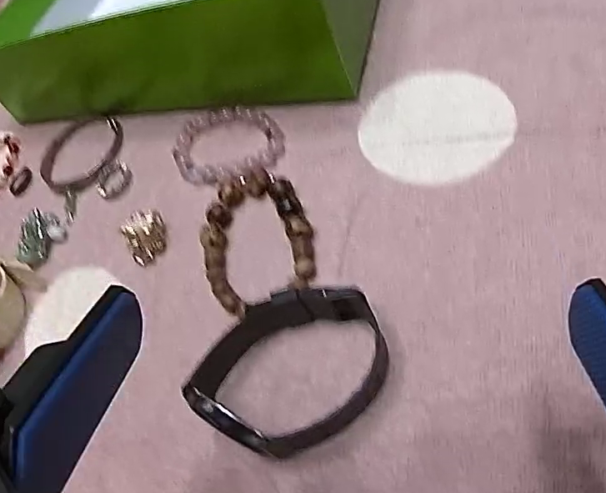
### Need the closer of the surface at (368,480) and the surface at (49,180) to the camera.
The surface at (368,480)

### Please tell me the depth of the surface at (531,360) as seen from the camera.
161 mm

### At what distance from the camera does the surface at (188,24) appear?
220 mm

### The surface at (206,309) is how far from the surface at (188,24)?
130 mm

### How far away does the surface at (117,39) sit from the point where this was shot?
241 mm

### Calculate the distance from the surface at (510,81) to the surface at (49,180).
271 mm

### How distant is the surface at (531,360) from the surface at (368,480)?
69 mm

